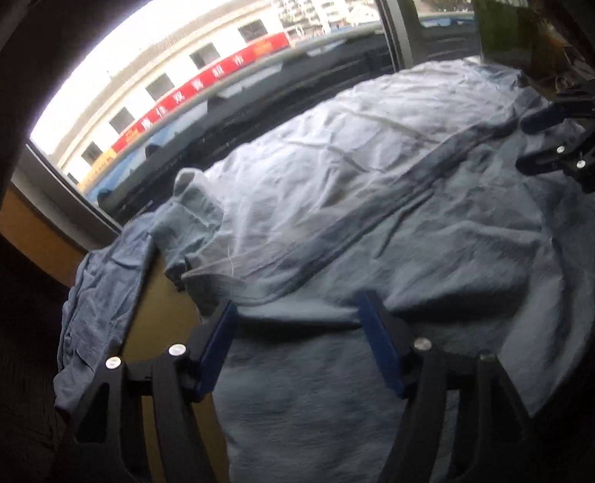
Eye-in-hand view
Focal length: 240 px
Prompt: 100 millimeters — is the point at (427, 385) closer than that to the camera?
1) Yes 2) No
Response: 1

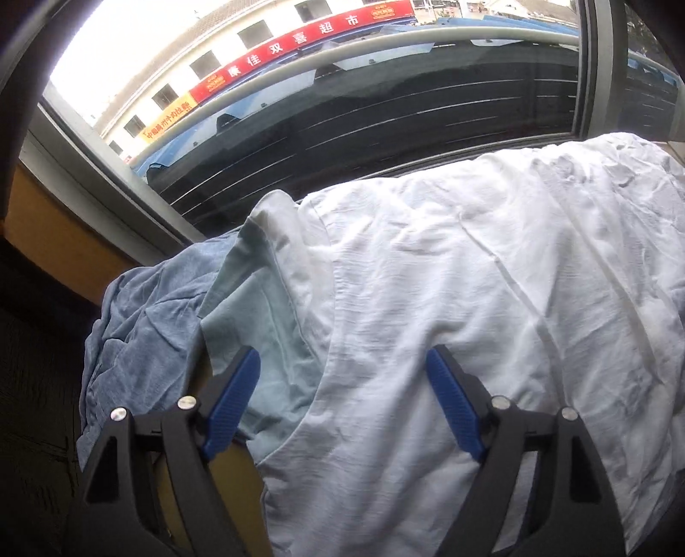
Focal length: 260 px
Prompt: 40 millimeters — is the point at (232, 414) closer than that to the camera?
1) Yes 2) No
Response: 2

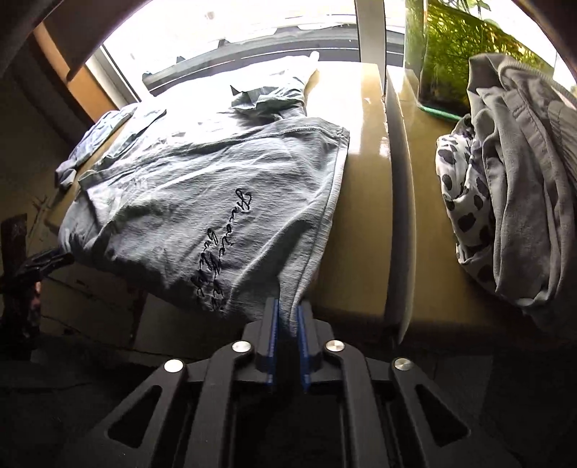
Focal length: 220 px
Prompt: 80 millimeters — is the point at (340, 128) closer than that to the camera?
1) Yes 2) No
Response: 2

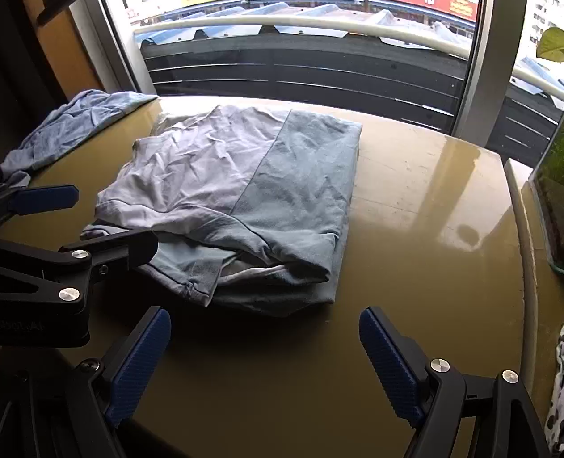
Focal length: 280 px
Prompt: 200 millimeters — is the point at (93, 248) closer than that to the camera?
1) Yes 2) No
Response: 1

